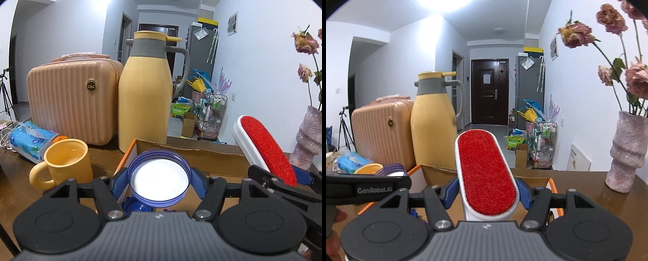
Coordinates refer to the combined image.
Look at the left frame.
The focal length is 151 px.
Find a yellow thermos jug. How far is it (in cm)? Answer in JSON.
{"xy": [144, 90], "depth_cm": 32.5}
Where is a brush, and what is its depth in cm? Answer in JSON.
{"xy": [265, 149], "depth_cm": 14.9}
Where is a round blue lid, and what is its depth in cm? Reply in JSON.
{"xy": [159, 178], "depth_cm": 14.7}
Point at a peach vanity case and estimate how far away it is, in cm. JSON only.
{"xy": [74, 98], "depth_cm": 33.2}
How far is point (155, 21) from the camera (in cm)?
356.9
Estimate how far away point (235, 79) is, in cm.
158.7
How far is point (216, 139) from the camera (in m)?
2.079
